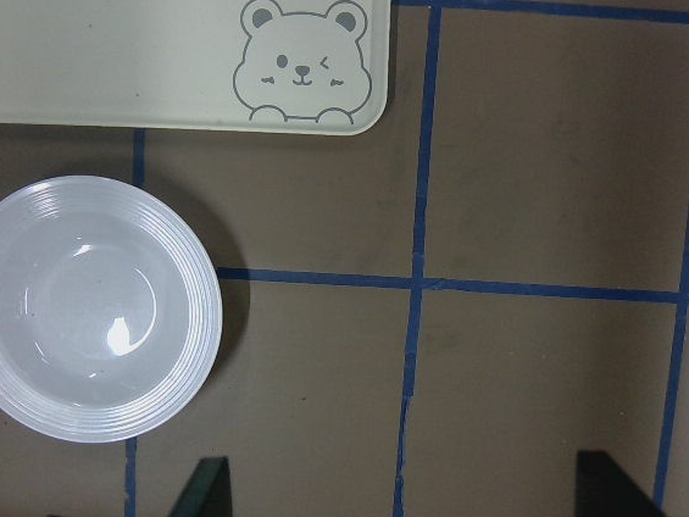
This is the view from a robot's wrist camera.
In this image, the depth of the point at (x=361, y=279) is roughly 497 millimeters.
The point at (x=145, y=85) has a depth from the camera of 480 millimeters.
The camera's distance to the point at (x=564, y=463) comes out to 512 millimeters.
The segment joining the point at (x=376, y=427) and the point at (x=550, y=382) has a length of 162 millimeters.
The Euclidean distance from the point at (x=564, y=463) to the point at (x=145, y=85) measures 496 millimeters.
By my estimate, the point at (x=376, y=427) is 511 millimeters from the camera.
